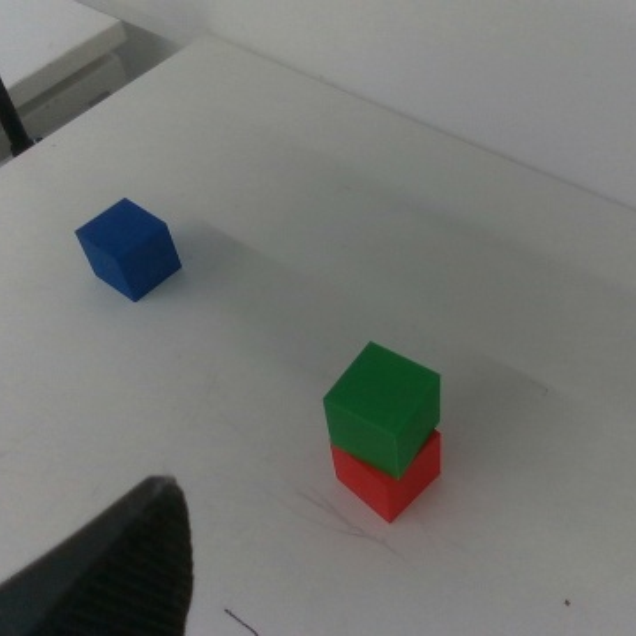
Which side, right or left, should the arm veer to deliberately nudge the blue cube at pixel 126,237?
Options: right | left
left
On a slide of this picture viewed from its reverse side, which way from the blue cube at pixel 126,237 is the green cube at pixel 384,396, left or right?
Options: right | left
left
